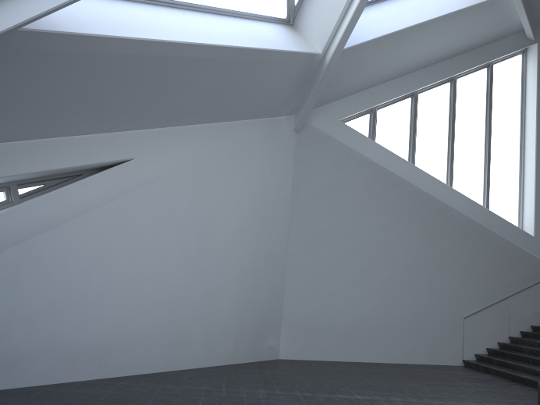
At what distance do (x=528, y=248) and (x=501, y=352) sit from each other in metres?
3.46

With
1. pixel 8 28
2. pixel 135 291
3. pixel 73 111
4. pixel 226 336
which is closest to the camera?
pixel 8 28

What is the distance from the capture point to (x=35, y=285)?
32.7ft

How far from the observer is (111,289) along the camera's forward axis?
37.3ft

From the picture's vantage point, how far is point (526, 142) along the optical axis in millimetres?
20414

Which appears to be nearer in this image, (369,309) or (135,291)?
(135,291)

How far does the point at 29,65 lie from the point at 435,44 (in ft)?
39.6

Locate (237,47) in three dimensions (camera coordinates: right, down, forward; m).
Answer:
(-0.59, -2.82, 12.56)

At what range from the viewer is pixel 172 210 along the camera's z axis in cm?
1282

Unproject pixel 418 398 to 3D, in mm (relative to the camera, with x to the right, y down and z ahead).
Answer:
(2455, 3231, 11393)

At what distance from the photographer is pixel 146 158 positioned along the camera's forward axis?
40.3 feet

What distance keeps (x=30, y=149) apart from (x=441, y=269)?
11835 millimetres

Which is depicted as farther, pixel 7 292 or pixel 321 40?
pixel 321 40

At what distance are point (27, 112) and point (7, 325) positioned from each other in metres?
2.90

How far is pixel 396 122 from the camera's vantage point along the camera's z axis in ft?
62.8

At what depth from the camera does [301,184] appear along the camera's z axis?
1730 cm

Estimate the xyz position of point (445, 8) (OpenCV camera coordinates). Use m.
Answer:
(4.44, -4.93, 17.25)

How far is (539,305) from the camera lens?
767 inches

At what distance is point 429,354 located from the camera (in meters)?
18.1

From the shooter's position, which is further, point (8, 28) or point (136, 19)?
point (136, 19)

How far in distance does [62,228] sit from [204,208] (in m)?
3.79

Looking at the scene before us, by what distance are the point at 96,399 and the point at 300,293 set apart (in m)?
8.35

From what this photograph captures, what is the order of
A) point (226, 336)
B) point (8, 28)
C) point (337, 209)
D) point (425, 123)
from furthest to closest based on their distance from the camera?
point (425, 123) > point (337, 209) > point (226, 336) > point (8, 28)
